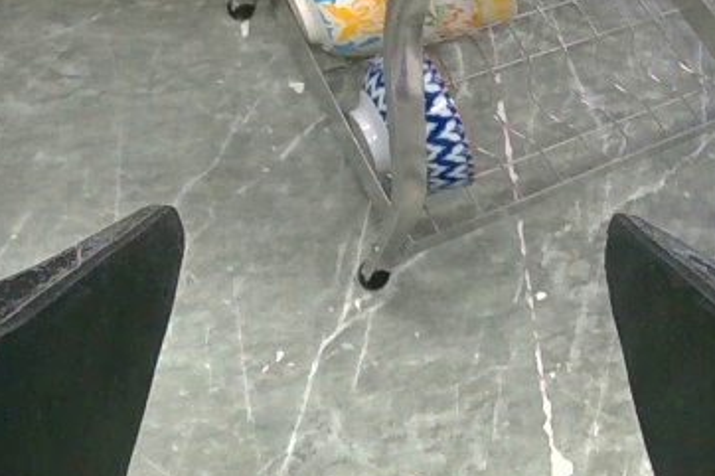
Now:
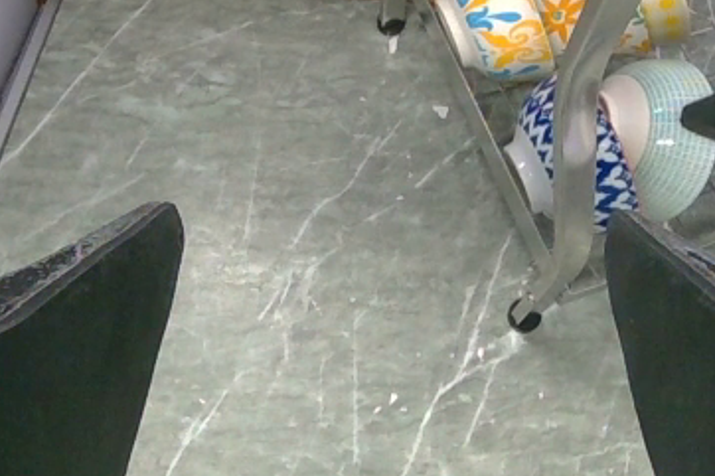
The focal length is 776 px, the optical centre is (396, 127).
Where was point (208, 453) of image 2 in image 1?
hidden
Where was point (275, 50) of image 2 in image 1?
[128, 40]
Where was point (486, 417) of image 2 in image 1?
[369, 361]
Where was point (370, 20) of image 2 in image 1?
[220, 7]
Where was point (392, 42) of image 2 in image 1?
[243, 26]
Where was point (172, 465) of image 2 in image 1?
hidden
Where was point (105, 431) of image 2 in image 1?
on the gripper
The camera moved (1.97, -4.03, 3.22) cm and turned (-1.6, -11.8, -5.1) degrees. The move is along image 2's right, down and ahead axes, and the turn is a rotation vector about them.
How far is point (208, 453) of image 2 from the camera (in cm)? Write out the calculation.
In image 1: hidden, so can't triangulate
Estimated depth ≈ 49.4 cm
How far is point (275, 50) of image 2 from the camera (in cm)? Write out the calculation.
In image 1: (128, 40)
Lens distortion: small
Corrected for the turn = (128, 40) rotated by (1.6, 11.8, 5.1) degrees = (306, 7)
Shift in y = 7 − 50 = -43 px
Pixels from centre = 7 − 127 = -120 px
Depth = (focal length × move down − pixels from centre × move ahead) ÷ shift = (776 × (-4.03) − (-120) × 3.22) ÷ (-43) = (-3127.28 − (-386.4)) ÷ (-43) = -2740.88 ÷ (-43) = 63.7 cm
